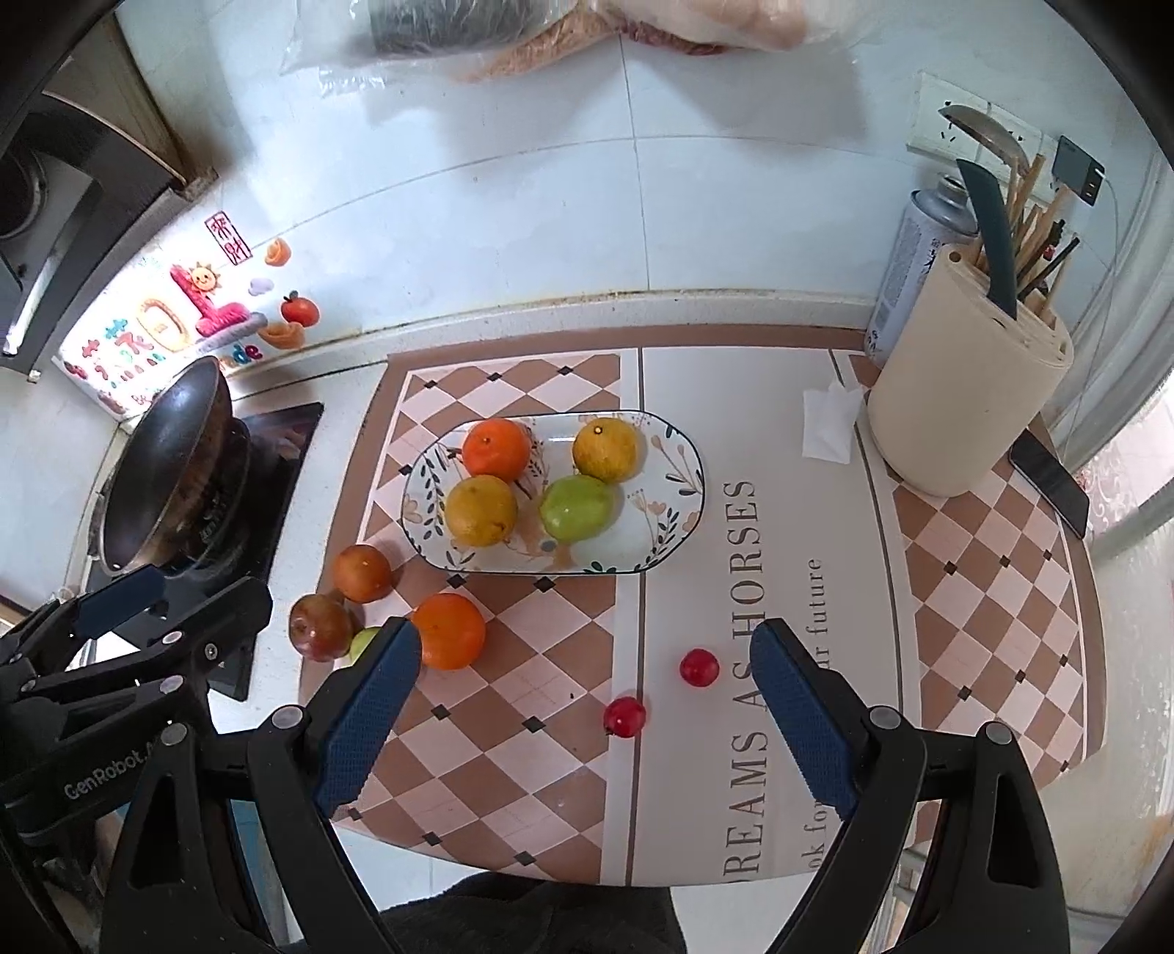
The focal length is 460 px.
Would a 10 centimetres slot accommodate the green fruit near x=577, y=508 widthwise? Answer yes or no.
Yes
For the small red fruit near x=698, y=667 and the white tissue, whose distance to the camera is larger?
white tissue
Camera-to-orange near x=450, y=624 range? Answer in cm. Round it. Number only.
34
